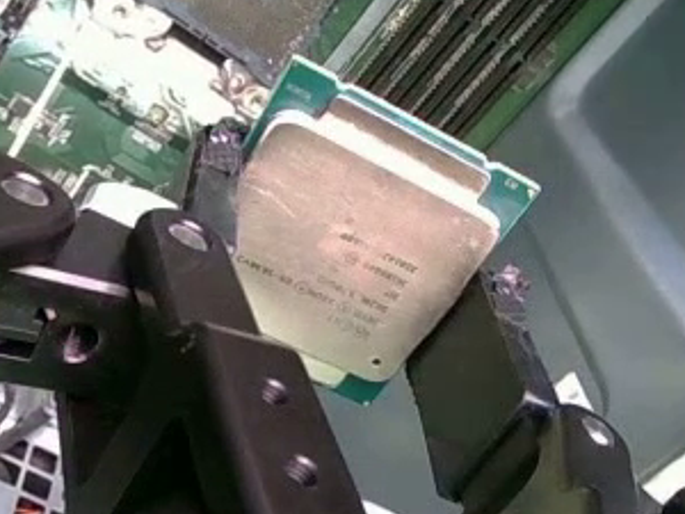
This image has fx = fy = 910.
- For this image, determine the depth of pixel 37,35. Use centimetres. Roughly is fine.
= 25
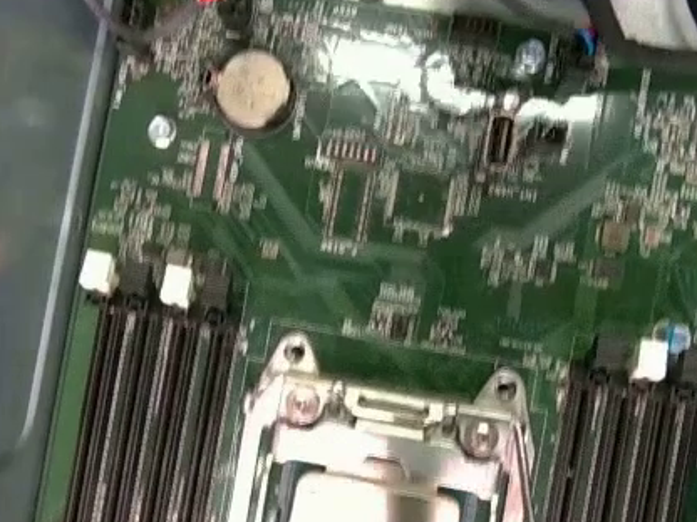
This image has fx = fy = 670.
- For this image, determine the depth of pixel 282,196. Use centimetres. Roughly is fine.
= 18
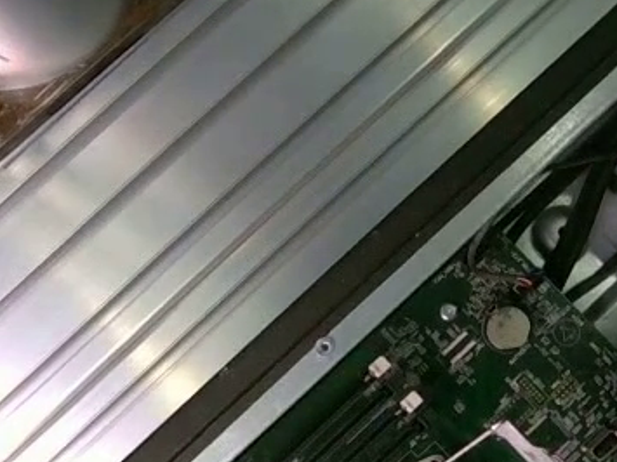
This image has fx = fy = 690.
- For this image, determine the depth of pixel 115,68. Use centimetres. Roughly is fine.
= 39
